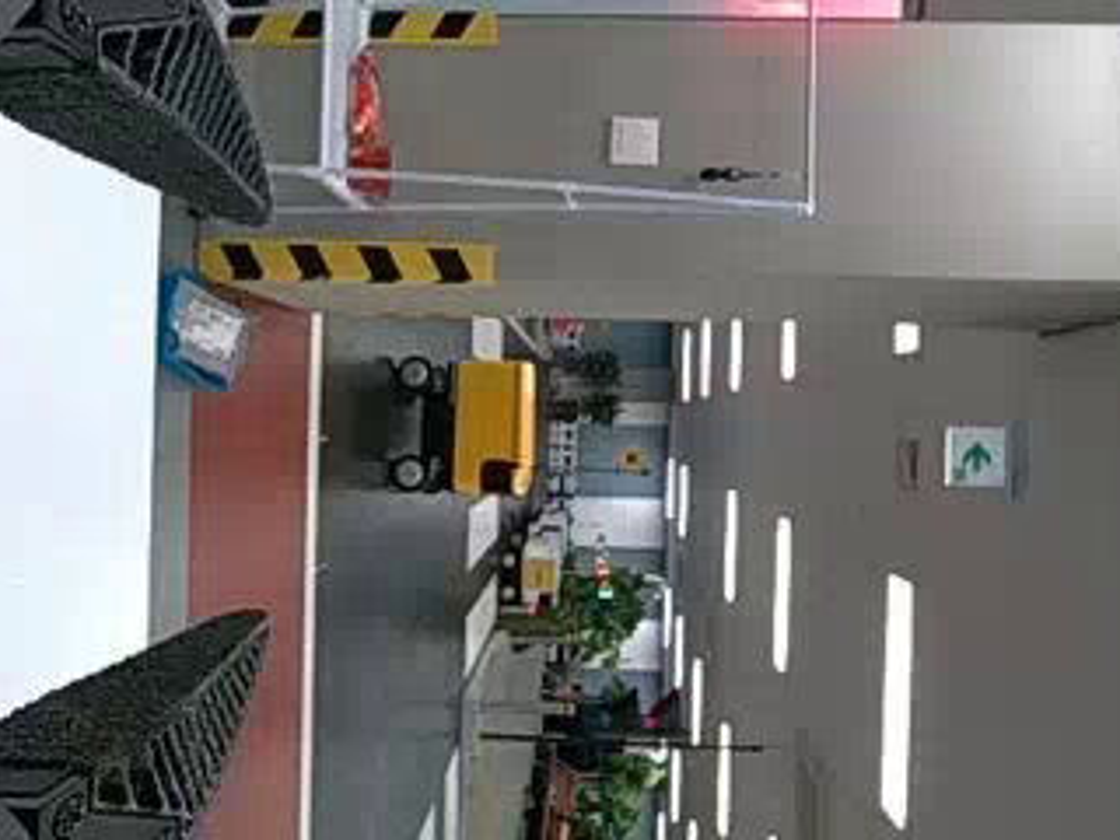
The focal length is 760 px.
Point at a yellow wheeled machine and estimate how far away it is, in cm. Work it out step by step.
Location: (474, 460)
Edge pixels: (462, 491), (467, 362)
Span in pixels = sqrt((467 - 462)**2 + (491 - 362)**2) = 129 px
Actual span ~ 69.7 cm
Depth = focal length * actual span / span in pixels = 760 * 69.7 / 129 = 410.6 cm
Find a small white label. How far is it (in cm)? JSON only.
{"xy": [974, 442], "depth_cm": 288.3}
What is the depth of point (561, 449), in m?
10.287
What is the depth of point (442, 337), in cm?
541.9
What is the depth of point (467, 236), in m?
2.022
